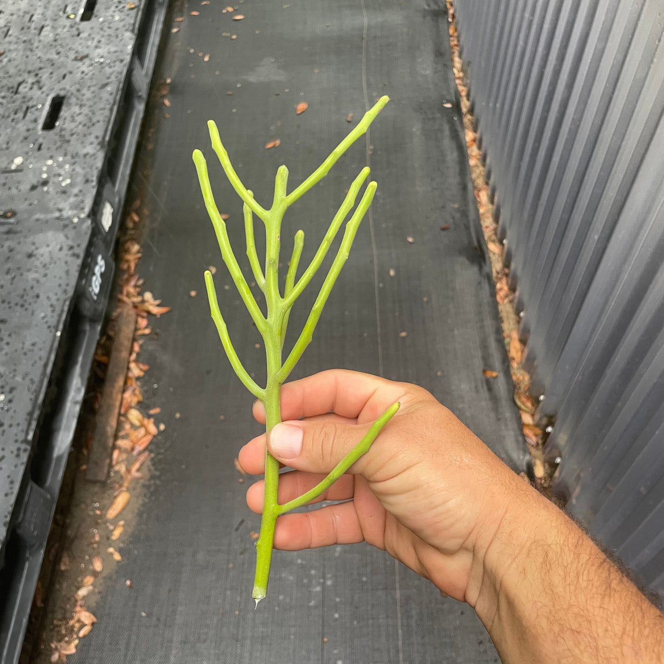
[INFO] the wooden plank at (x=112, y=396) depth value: 1022 mm.
